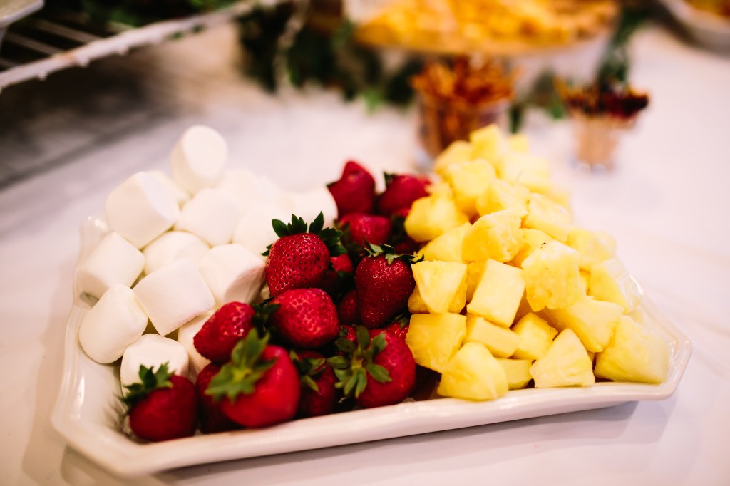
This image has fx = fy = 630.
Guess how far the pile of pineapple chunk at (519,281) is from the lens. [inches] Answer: 12.4 in.
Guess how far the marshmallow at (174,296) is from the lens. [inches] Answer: 12.4 in.
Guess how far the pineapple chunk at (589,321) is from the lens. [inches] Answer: 12.4 in.
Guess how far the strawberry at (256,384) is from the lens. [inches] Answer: 10.9 in.
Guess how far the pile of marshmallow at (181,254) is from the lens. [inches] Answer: 13.7 in.
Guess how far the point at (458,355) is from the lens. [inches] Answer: 11.9 in.
